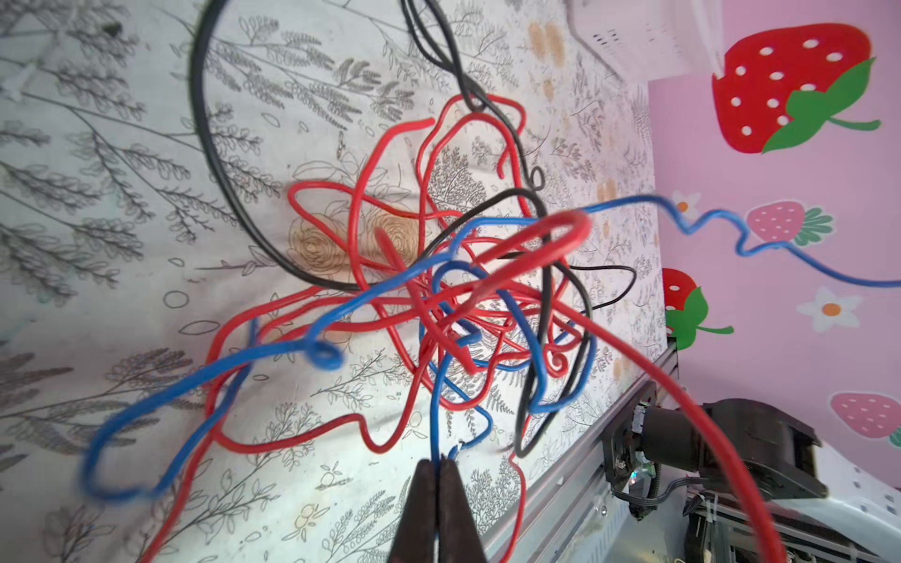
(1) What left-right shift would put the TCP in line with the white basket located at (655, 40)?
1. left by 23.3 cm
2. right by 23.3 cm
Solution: 2
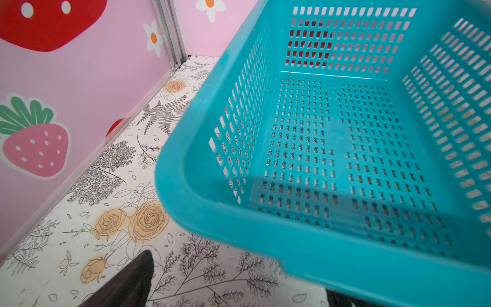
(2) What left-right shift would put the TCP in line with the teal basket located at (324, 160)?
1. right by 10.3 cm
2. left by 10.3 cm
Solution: 1
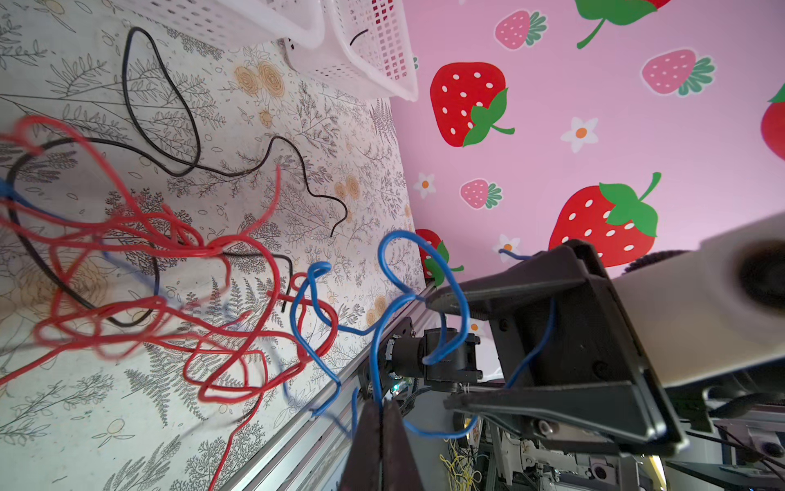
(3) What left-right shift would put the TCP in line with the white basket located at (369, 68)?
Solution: Left by 1.0 cm.
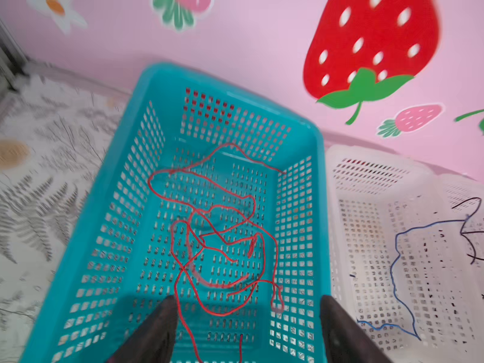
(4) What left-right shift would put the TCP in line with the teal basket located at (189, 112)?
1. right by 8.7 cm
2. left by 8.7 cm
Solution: 2
